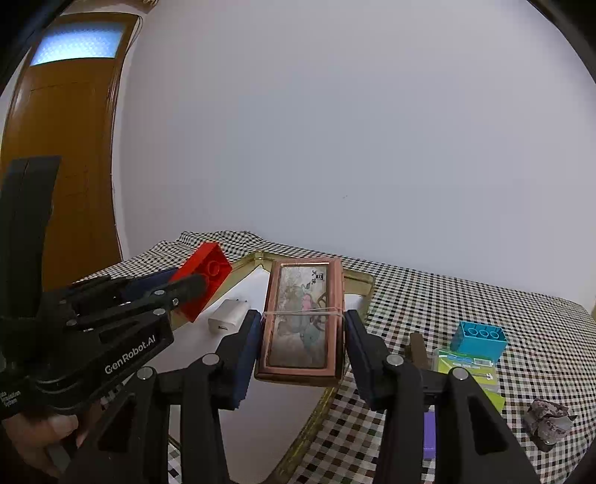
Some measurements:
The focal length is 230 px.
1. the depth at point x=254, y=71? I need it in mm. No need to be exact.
521 millimeters.
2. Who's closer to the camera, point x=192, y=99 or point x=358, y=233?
Point x=358, y=233.
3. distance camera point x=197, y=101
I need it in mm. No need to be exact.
644 millimeters.
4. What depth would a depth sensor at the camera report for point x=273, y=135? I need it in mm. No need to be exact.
575 millimeters.
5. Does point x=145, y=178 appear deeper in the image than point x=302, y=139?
Yes.
